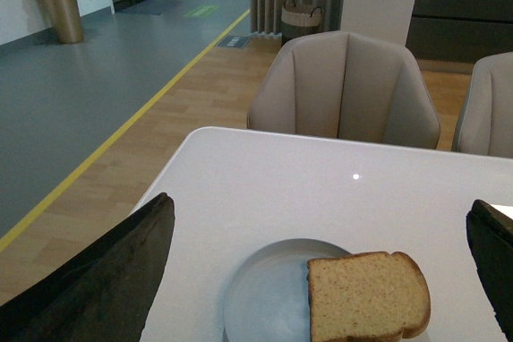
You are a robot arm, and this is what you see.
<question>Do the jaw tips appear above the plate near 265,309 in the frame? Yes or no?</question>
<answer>yes</answer>
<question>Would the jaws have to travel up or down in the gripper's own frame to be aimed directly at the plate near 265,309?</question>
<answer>down</answer>
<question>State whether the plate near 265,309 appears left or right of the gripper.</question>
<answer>left</answer>
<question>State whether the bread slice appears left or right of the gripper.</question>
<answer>right</answer>
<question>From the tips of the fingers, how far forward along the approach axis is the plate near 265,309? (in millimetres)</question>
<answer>193 millimetres</answer>
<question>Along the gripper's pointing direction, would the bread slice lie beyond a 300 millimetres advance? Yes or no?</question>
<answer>no</answer>
